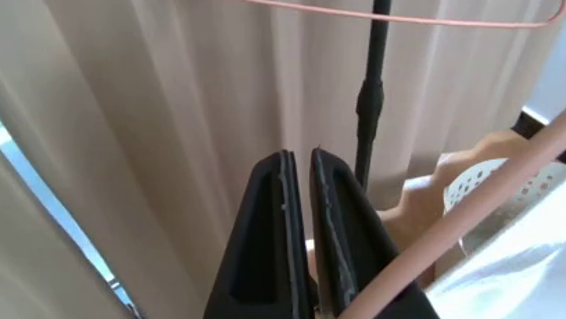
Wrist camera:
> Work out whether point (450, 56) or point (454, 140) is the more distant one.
I'd go with point (454, 140).
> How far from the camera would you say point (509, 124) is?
I'd estimate 1.36 meters.
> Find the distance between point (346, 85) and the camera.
I'd estimate 0.84 meters.
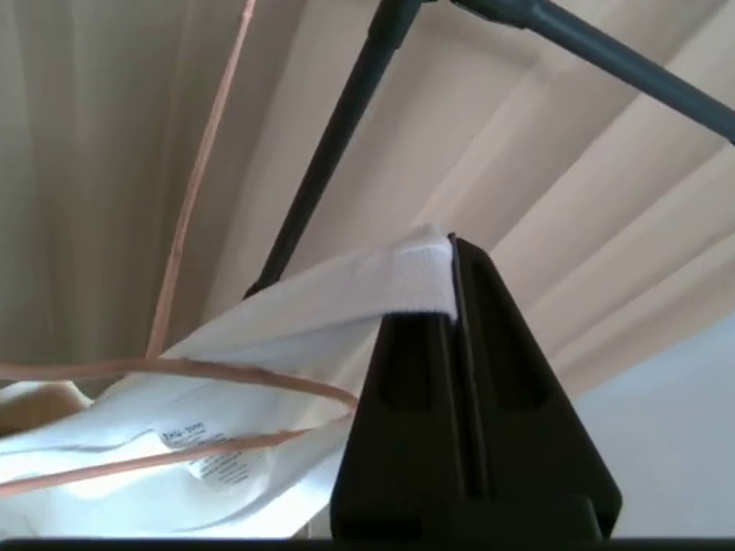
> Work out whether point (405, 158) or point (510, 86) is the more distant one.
I'd go with point (405, 158).
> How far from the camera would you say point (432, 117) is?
I'd estimate 0.58 meters.
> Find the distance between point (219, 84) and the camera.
I'd estimate 0.56 meters.
